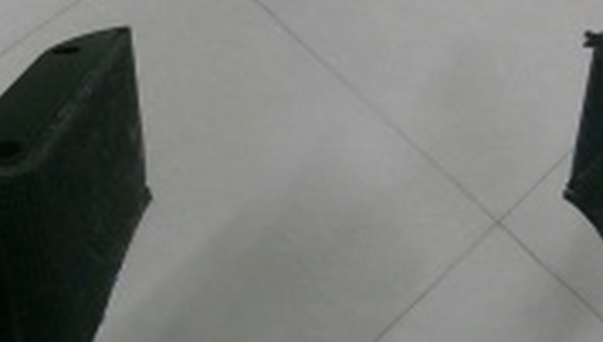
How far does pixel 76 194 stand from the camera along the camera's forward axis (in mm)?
87

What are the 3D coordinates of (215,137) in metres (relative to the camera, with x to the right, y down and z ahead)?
(-0.017, -0.007, 0.142)

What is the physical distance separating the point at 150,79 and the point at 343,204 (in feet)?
0.154

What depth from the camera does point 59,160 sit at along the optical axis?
8.1 centimetres

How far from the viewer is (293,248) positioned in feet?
0.434

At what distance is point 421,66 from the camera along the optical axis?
146mm

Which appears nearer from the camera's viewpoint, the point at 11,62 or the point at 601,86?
the point at 601,86

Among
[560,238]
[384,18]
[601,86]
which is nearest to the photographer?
[601,86]

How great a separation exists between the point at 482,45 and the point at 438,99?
0.016 meters

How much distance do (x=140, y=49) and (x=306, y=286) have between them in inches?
2.37

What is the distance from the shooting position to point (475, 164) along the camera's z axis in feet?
0.450

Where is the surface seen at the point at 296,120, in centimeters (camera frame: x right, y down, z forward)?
(-0.1, -1.0, 14.2)

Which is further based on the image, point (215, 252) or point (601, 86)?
point (215, 252)

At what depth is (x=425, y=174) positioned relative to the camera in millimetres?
137

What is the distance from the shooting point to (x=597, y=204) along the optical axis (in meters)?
0.101

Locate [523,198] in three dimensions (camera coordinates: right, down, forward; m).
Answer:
(0.041, 0.005, 0.134)

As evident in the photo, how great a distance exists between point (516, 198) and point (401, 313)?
1.20 inches

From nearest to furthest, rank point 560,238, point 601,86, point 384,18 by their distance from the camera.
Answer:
point 601,86 → point 560,238 → point 384,18

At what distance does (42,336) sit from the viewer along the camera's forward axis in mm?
85

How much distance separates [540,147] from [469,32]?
1.11 inches

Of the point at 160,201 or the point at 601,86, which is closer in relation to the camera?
the point at 601,86

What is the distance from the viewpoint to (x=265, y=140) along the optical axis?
0.462 feet

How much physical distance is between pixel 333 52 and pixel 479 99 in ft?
0.100
